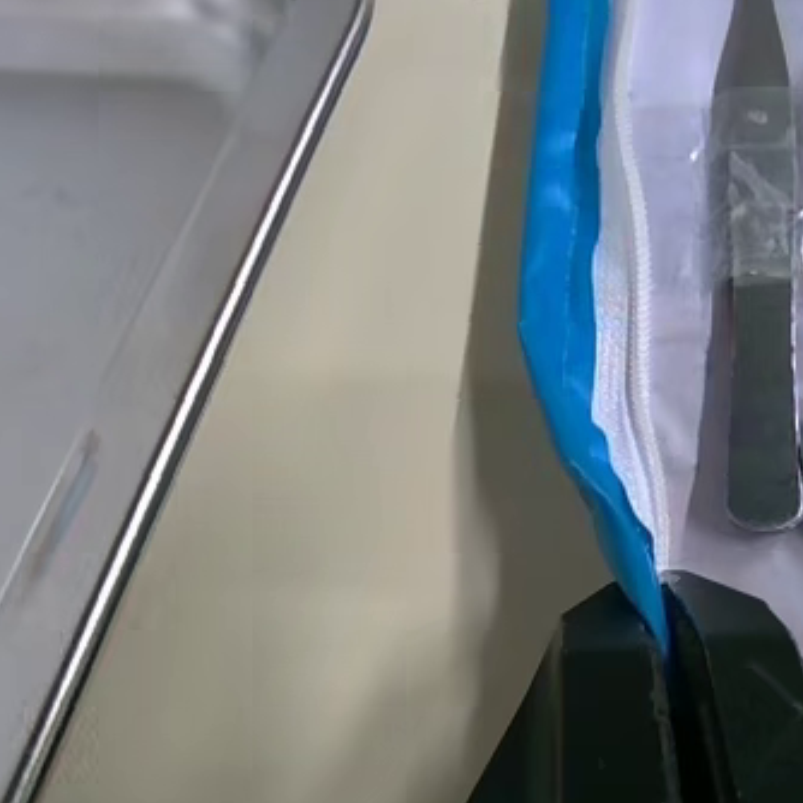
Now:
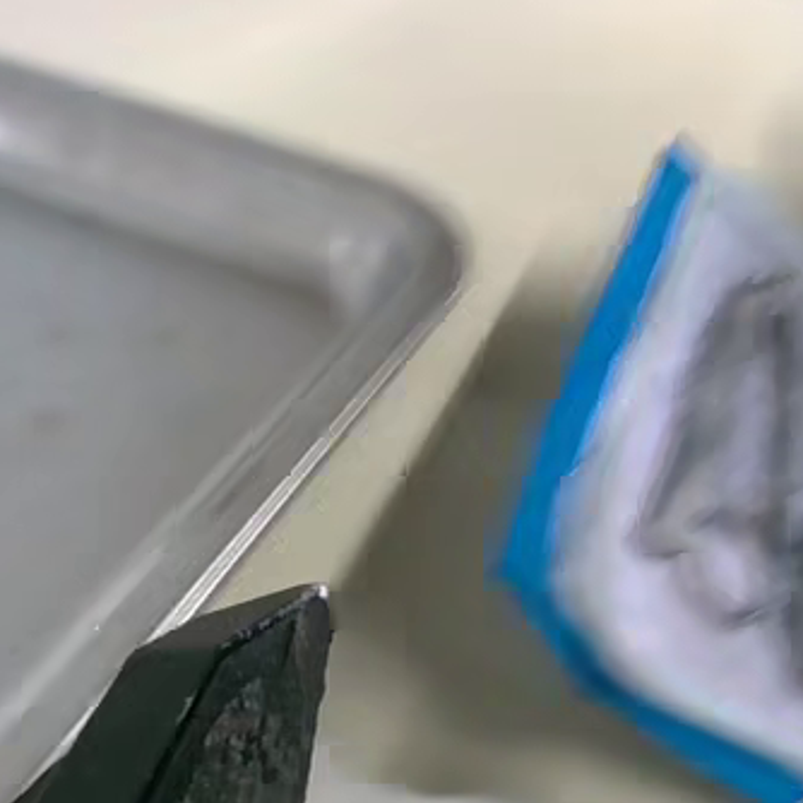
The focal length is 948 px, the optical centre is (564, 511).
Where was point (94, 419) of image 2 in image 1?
out of view
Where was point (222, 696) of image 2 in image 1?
on the gripper
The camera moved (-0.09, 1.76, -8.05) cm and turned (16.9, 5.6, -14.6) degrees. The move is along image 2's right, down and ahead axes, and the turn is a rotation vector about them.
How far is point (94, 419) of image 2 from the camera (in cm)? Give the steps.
In image 1: out of view, so can't triangulate
Depth ≈ 21.9 cm
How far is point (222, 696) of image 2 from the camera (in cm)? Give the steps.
In image 1: it moves with the camera, so can't triangulate
Depth ≈ 7.3 cm
